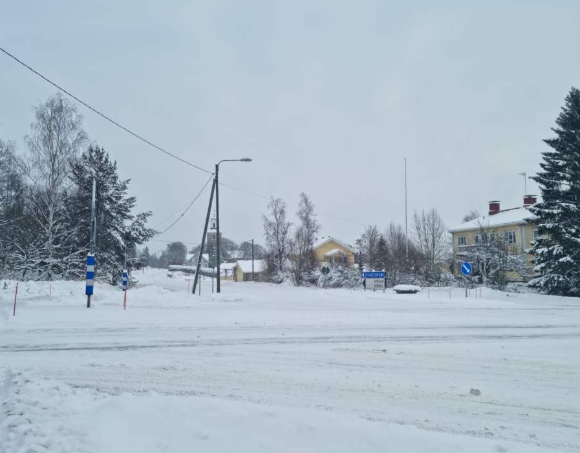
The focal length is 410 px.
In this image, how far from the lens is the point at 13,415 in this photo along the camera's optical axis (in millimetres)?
4105

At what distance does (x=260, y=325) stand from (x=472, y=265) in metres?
32.0

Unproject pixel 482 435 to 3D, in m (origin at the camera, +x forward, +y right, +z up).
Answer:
(4.39, 2.05, -2.23)

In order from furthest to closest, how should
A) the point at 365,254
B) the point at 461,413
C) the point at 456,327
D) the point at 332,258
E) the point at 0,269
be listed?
the point at 332,258, the point at 365,254, the point at 0,269, the point at 456,327, the point at 461,413

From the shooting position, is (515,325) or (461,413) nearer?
(461,413)

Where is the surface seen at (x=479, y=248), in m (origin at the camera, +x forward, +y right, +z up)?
(38.83, 17.82, -2.08)

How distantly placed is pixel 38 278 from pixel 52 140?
1024cm

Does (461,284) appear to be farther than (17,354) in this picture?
Yes

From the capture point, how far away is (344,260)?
71.1 meters

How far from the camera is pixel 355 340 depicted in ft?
34.9

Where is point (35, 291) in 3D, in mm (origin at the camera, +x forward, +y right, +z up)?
(21697, -13229, -3407)

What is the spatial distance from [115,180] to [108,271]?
30.3ft

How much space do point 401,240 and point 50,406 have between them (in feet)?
188

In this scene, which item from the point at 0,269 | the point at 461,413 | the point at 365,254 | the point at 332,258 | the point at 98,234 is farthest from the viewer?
the point at 332,258

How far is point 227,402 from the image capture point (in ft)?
16.5

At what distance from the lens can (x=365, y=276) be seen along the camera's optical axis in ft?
109

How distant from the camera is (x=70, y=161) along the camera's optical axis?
30.5 metres

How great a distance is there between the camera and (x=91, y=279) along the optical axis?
692 inches

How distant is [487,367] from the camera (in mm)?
7625

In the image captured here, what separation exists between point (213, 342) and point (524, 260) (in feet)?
119

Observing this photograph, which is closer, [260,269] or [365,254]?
[365,254]

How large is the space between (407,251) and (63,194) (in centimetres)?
3366

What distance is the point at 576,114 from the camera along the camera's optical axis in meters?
31.8
